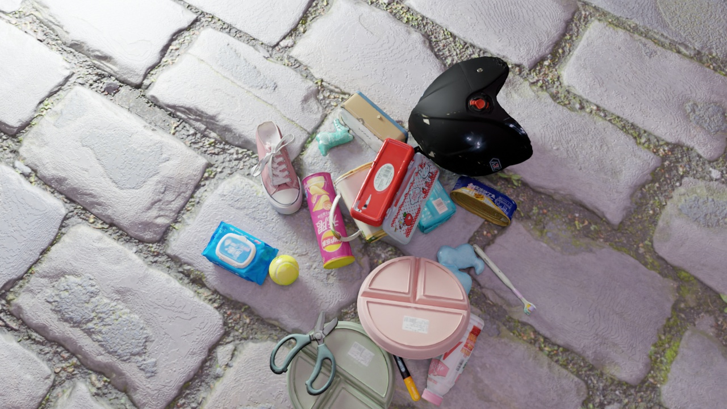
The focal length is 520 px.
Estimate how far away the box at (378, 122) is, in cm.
122.9
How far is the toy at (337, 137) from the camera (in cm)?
125.7
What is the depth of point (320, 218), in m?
1.129
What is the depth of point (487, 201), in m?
1.151
